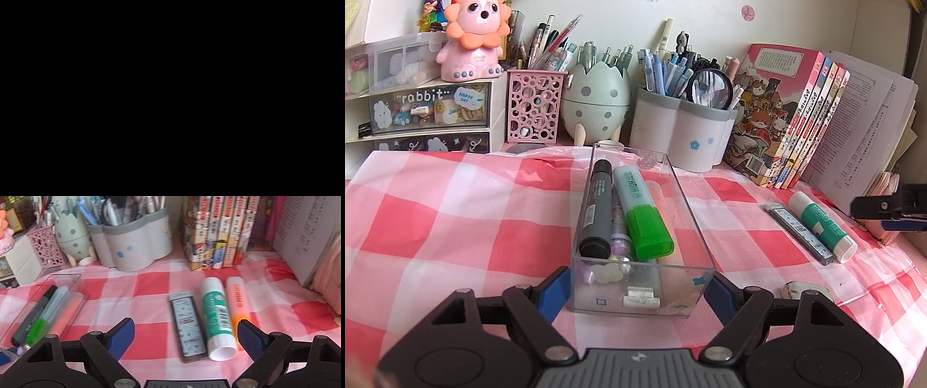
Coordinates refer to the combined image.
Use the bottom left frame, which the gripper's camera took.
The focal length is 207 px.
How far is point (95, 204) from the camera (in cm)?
30.6
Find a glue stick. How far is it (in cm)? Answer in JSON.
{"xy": [217, 315], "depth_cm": 22.1}
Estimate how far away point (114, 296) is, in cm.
30.4
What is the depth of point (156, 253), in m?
0.364
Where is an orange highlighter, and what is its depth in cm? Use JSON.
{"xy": [239, 306], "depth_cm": 24.8}
